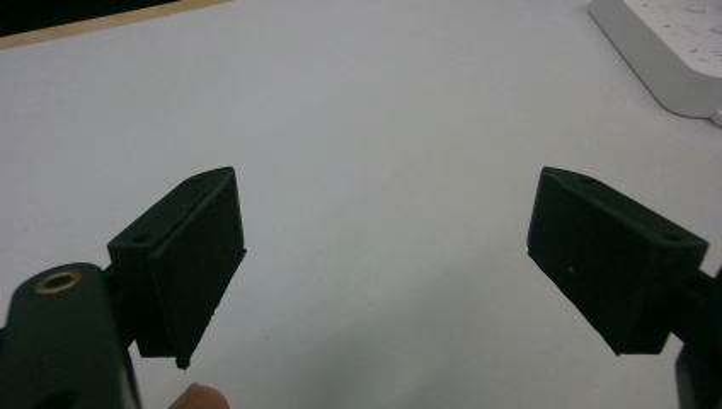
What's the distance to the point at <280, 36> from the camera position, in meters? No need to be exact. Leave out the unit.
0.37
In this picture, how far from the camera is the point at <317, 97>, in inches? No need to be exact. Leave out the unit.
11
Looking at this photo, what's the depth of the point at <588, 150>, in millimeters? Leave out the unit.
237
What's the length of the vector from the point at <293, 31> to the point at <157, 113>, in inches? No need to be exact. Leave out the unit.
7
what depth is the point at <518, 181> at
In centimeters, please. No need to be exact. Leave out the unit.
22
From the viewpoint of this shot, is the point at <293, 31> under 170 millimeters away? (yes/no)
No.
